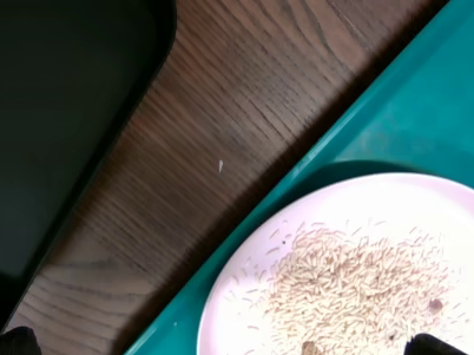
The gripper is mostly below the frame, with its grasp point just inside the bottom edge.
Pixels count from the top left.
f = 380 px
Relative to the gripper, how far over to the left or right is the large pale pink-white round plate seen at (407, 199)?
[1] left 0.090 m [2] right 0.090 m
[2] right 0.090 m
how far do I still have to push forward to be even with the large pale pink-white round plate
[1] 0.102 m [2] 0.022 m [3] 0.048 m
[1] 0.102 m
